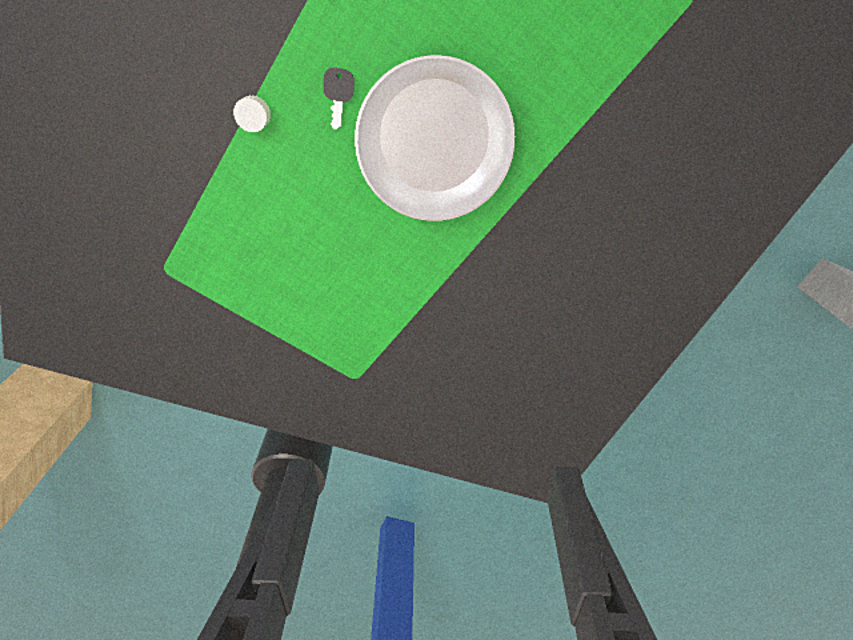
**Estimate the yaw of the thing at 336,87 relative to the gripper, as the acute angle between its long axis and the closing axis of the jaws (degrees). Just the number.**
80

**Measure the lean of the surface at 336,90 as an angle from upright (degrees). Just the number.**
90

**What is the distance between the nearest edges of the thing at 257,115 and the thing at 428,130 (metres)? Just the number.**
0.072

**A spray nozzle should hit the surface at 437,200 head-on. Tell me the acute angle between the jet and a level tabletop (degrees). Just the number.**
50

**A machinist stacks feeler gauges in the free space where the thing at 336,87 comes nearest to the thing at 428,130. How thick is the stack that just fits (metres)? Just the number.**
0.017

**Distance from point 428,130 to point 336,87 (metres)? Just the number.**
0.079

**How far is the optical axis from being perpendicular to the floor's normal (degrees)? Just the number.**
58

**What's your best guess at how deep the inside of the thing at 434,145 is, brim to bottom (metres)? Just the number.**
0.022

